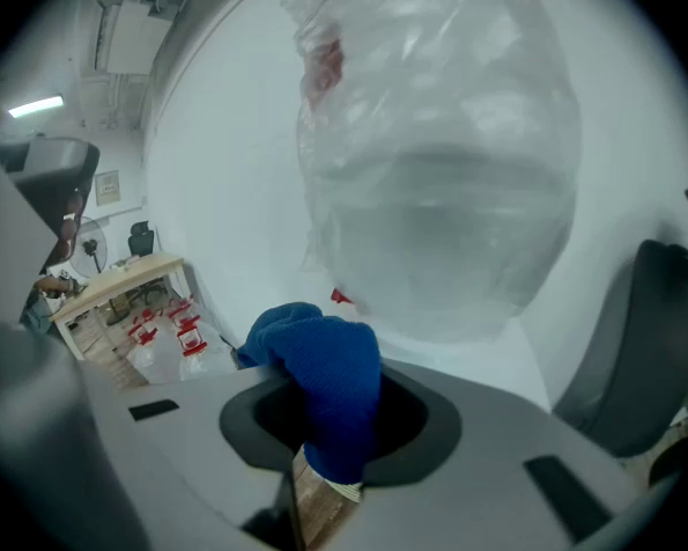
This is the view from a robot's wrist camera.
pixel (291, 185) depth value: 38.4 centimeters
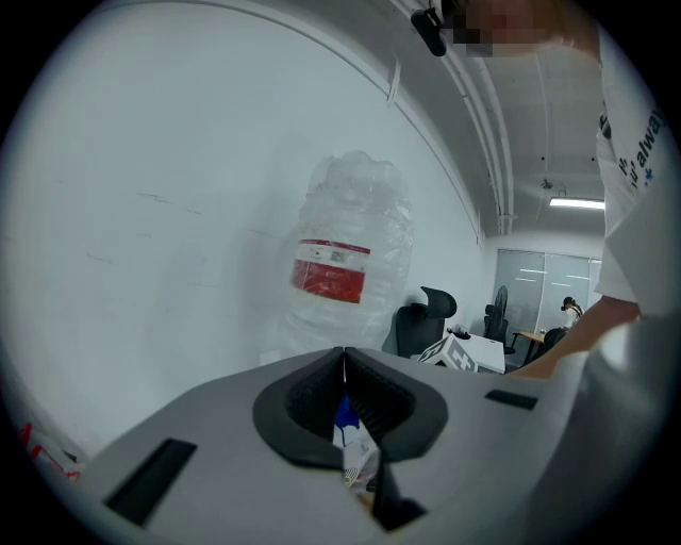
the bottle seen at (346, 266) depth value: 26.0 centimeters
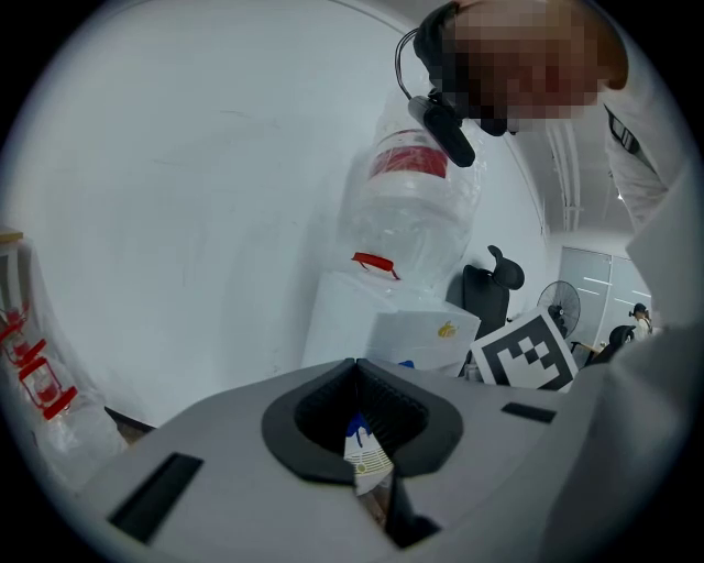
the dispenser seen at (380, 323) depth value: 17.8 centimeters
